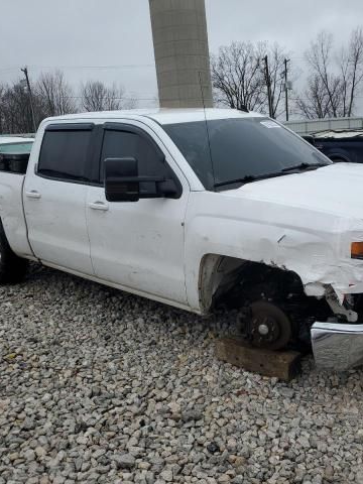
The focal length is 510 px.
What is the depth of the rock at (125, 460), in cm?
286.5
